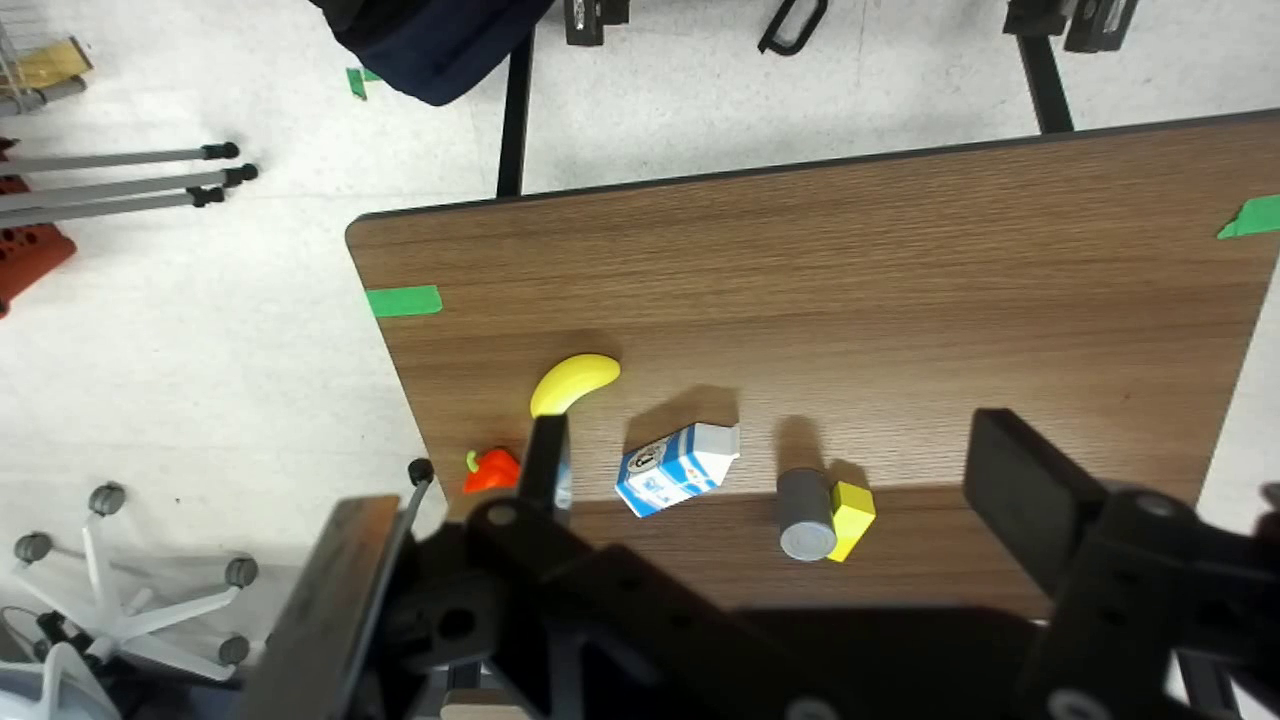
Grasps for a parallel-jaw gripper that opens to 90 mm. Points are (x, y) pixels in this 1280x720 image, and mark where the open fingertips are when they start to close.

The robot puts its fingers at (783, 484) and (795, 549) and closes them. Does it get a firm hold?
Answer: Yes

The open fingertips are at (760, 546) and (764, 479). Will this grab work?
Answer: No

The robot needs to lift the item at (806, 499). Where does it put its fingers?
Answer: [[769, 516], [843, 510]]

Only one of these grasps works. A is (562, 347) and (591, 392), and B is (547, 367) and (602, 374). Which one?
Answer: A

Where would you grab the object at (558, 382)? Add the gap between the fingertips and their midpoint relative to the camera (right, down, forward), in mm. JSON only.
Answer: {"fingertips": [[558, 336], [602, 399]], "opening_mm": 66, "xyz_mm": [-49, 5, 584]}

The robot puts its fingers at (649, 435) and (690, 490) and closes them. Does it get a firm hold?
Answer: Yes

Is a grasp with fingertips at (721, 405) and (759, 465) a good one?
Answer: No

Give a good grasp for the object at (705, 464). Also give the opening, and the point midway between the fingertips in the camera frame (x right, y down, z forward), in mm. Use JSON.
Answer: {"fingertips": [[655, 427], [738, 474]], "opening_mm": 81, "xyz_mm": [44, 72, 596]}

